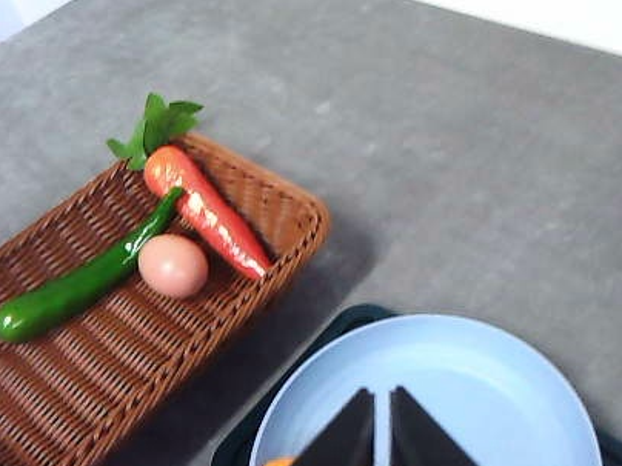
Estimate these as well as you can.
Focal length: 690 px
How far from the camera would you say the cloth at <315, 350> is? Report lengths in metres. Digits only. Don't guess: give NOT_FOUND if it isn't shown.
NOT_FOUND
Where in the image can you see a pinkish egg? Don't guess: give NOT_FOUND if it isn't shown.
<171, 268>
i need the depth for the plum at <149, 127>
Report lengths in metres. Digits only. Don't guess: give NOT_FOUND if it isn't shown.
NOT_FOUND
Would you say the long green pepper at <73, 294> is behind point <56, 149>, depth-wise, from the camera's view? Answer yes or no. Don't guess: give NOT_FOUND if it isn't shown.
No
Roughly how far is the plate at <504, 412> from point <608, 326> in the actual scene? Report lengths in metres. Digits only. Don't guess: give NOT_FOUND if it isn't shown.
0.103
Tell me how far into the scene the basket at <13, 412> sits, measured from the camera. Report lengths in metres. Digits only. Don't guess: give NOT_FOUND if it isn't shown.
0.492
